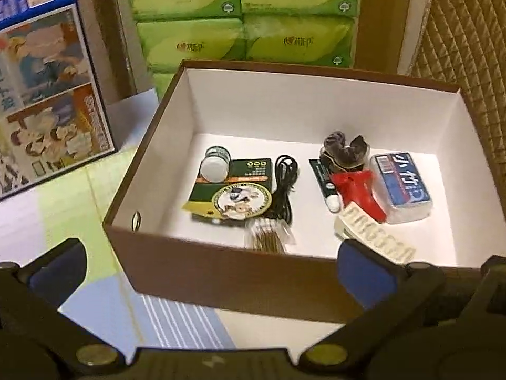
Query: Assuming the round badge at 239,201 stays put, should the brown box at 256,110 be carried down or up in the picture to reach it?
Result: Down.
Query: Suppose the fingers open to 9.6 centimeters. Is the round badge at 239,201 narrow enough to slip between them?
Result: Yep.
